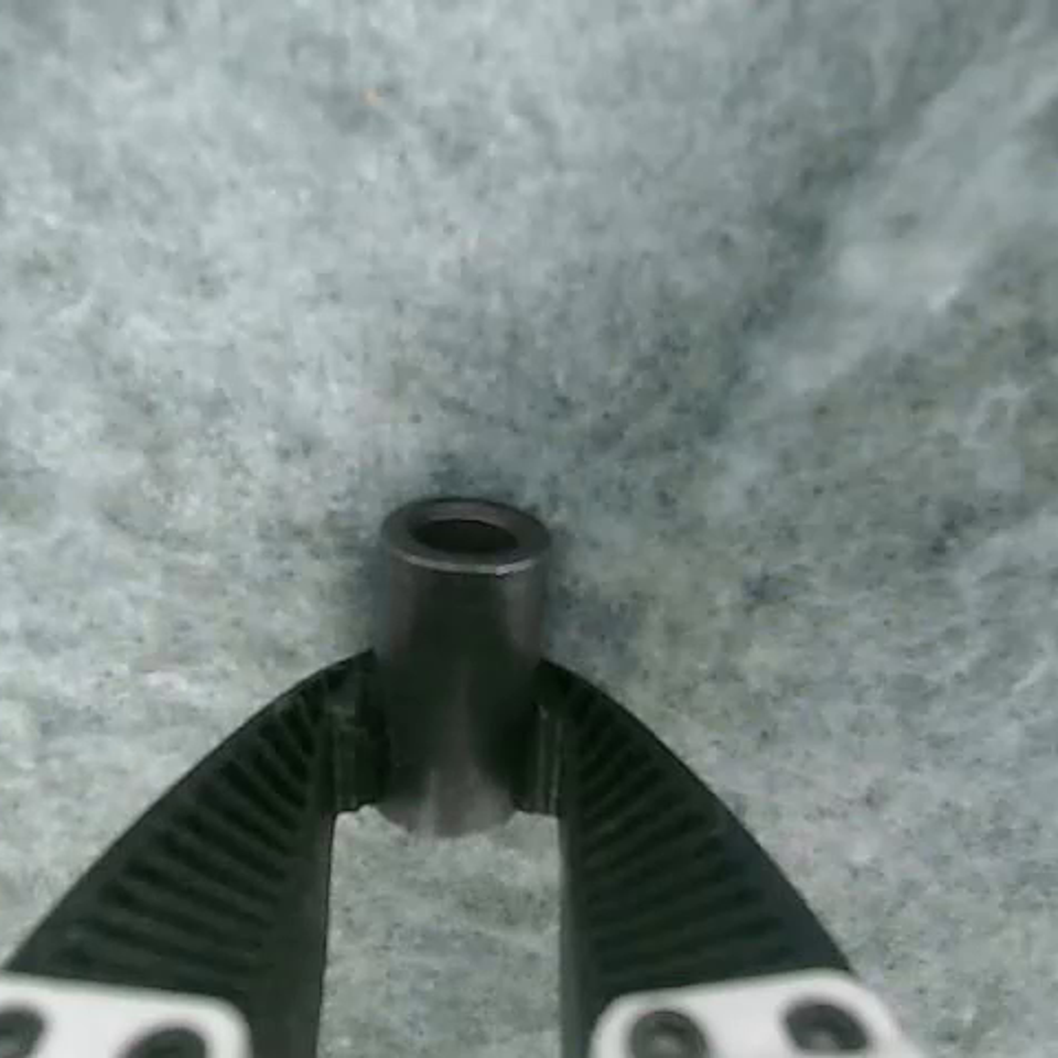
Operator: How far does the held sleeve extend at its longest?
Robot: 3.8 cm
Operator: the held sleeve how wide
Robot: 1.7 cm
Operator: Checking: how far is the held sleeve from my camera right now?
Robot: 9.9 cm
